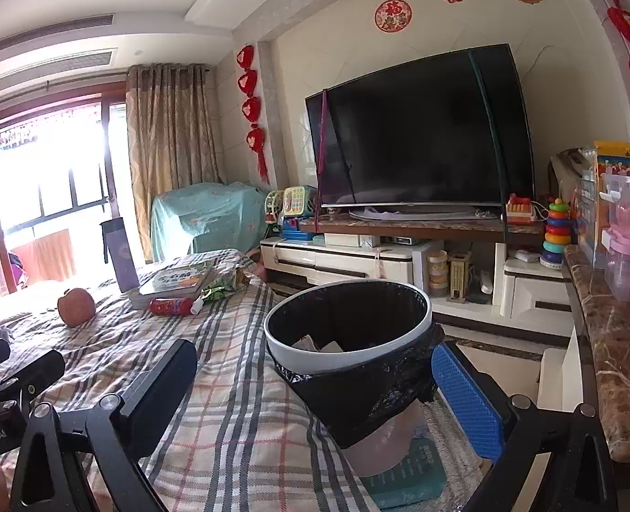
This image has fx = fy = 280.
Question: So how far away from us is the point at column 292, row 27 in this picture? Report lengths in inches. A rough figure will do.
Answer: Somewhere near 66 in.

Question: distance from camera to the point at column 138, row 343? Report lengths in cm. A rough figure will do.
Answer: I'd estimate 35 cm.

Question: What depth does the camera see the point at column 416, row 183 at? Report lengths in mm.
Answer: Close to 1272 mm.

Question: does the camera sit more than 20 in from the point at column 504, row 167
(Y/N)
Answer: Y

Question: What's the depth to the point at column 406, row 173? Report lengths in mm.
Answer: Roughly 1295 mm.

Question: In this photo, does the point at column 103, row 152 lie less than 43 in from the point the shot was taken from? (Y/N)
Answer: N

